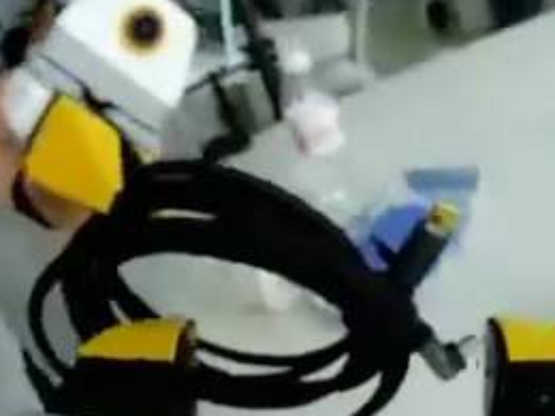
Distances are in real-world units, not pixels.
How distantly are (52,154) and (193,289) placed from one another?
13.89 inches

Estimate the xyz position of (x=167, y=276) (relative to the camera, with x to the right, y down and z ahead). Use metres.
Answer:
(-0.126, 0.081, 0.507)

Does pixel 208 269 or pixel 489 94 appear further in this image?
pixel 489 94

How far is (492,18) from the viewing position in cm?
342.8

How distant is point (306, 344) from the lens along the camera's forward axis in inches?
13.64

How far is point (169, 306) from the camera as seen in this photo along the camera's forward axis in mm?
451

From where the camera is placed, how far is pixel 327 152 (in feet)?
1.641

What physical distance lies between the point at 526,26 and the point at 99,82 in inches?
42.22

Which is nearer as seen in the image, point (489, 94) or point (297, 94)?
point (297, 94)

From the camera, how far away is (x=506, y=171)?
44.6 centimetres

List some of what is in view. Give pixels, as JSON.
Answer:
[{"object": "flat blue bag", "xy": [402, 216]}]

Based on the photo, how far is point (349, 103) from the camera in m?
0.846

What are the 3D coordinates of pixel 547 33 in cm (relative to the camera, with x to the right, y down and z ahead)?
(60.3, -37.2, 82.4)

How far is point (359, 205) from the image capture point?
1.657ft

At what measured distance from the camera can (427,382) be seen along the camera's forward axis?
0.272 meters

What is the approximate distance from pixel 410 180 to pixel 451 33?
4.373 meters

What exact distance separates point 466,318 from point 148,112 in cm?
25.5

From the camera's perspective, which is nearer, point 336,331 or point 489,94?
point 336,331
